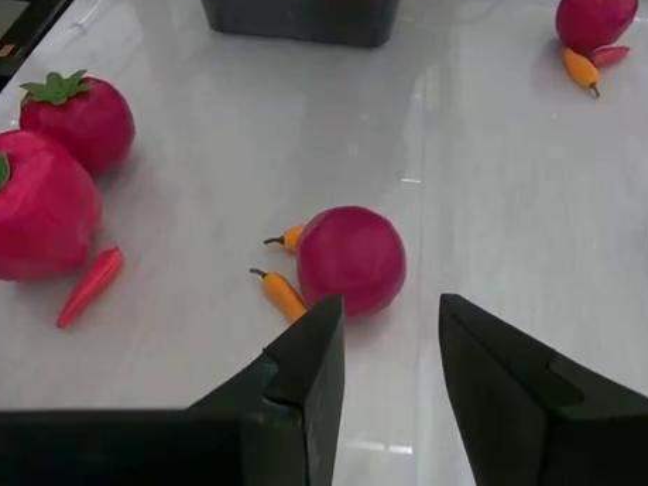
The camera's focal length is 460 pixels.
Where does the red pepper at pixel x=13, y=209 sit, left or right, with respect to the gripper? Left
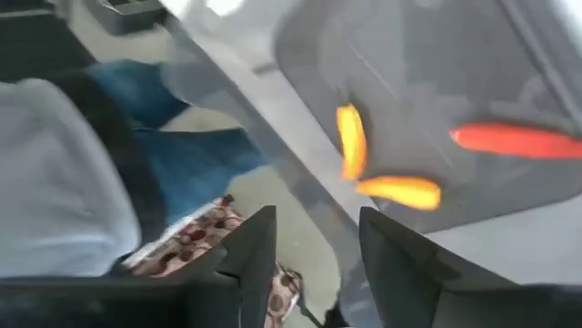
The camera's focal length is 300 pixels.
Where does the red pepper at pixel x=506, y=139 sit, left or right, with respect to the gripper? Right
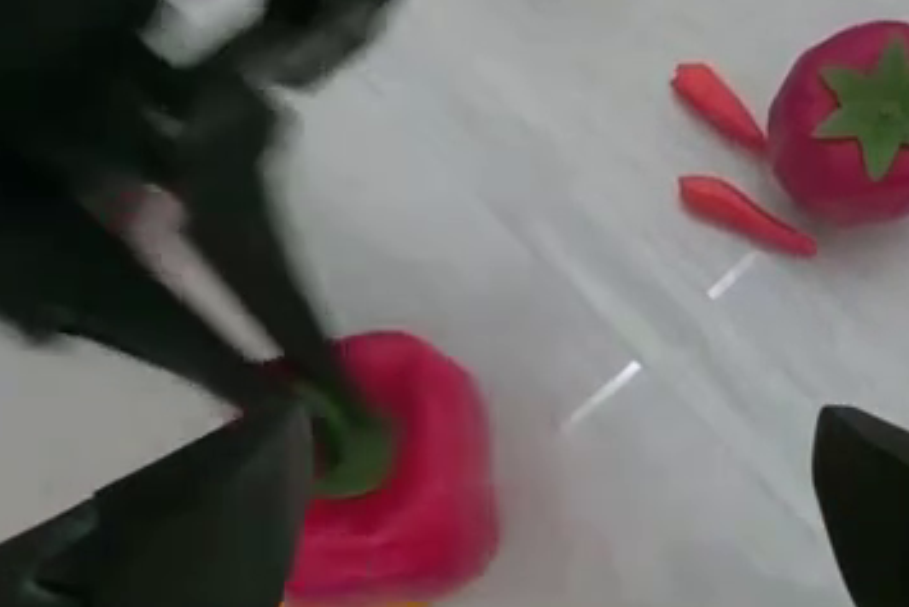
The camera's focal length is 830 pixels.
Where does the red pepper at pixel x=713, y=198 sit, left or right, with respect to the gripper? Right
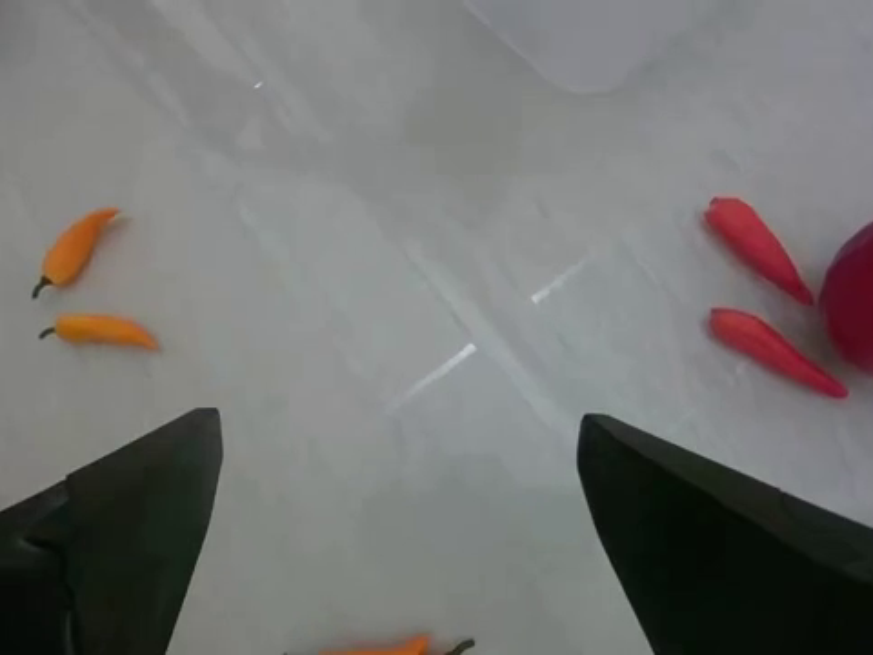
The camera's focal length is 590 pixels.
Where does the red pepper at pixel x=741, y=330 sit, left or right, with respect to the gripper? Right
